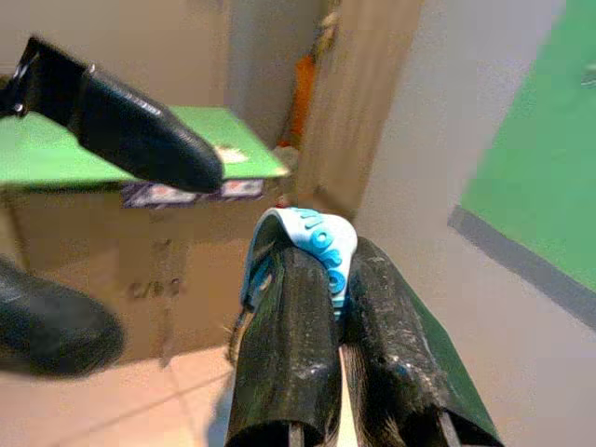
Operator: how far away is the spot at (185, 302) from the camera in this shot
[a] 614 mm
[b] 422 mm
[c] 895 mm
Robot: c
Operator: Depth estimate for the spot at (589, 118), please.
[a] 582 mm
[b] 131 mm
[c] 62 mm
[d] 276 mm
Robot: a
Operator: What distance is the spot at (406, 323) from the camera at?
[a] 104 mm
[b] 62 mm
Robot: b
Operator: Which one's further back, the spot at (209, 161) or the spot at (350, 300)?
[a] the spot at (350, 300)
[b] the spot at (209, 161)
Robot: b
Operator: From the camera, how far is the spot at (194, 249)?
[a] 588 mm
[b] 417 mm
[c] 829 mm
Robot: c
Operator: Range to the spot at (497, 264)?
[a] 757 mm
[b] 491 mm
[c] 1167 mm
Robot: a
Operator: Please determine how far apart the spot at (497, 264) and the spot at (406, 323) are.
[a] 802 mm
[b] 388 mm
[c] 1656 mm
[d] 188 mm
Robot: a
